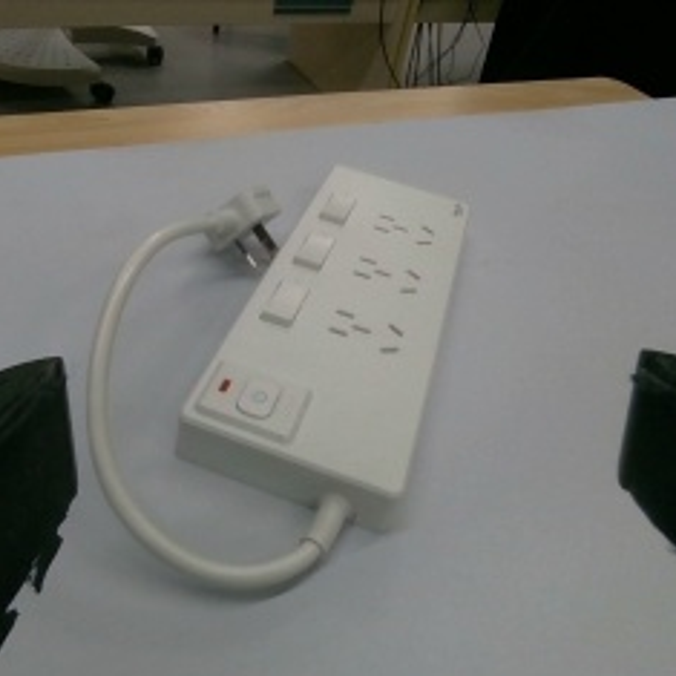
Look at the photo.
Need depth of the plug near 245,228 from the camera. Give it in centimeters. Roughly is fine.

31 cm

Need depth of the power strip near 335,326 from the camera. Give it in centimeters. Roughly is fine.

27 cm

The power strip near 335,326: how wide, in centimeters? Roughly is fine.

8 cm

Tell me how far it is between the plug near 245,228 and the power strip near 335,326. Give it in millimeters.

75 mm

